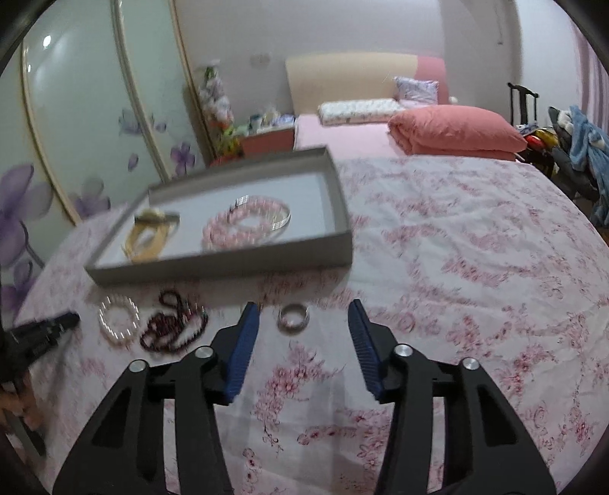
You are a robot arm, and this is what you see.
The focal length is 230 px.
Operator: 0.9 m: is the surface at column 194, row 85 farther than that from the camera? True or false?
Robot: true
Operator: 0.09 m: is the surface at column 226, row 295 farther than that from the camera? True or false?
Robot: true
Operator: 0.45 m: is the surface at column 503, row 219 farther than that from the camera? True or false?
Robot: false
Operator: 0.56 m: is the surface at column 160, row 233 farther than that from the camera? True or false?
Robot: false
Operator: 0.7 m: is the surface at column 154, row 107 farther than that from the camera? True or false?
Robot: true
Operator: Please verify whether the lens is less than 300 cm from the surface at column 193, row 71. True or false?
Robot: true
